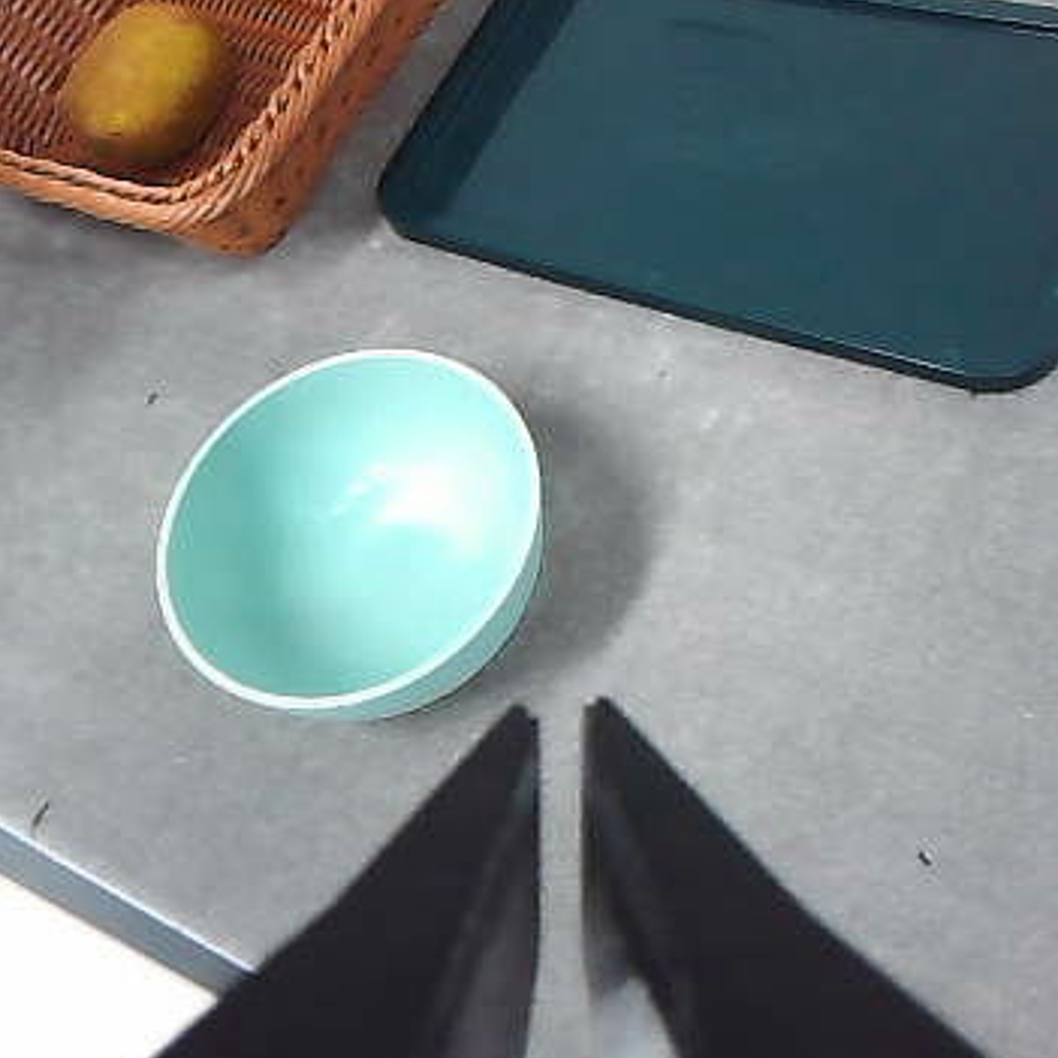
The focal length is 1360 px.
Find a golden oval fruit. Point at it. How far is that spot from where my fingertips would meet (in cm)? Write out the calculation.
Where the fingertips would meet: pixel (565, 750), depth: about 12.3 cm
Golden oval fruit: pixel (152, 82), depth: about 53.9 cm
Ahead = object depth - fingertip depth = 53.9 - 12.3 = 41.6 cm
Right of the fingertips: about -16.0 cm
Down from the fingertips: about -16.5 cm
Total distance = sqrt(ahead^2 + right^2 + down^2) = sqrt(41.6^2 + (-16.0)^2 + (-16.5)^2) = 47.5 cm
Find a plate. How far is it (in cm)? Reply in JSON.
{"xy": [788, 155], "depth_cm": 50.4}
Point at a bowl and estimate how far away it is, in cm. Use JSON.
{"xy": [354, 529], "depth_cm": 46.4}
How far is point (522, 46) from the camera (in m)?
0.570
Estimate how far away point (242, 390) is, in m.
0.513
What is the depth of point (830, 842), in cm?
37.6
